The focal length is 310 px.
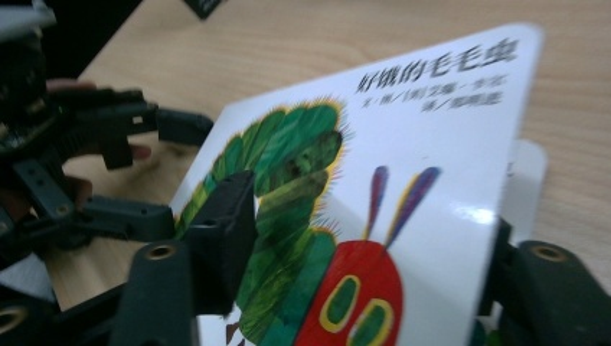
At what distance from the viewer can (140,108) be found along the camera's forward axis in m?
0.208

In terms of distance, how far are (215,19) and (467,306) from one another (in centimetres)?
34.6

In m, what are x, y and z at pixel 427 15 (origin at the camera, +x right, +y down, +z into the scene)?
(0.074, -0.095, 0.186)

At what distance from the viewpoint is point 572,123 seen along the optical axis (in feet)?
0.409

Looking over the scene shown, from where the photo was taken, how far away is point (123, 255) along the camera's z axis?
0.708 feet

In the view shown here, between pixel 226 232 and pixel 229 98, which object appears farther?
pixel 229 98

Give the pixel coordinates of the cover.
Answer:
(402, 130)

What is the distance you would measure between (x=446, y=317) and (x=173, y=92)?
295mm

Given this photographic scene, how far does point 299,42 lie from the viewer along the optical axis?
235 mm

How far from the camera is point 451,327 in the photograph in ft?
0.200

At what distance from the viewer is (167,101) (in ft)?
0.953

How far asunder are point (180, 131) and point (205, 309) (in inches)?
6.58

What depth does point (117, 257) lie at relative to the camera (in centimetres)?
21.9

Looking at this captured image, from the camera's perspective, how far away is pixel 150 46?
1.226 feet

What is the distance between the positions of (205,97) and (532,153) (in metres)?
0.230

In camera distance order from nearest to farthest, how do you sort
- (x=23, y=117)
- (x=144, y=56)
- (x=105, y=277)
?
(x=23, y=117), (x=105, y=277), (x=144, y=56)

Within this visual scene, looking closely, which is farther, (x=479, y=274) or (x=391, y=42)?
(x=391, y=42)

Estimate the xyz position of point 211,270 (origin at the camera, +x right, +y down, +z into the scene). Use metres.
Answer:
(-0.021, 0.022, 0.071)
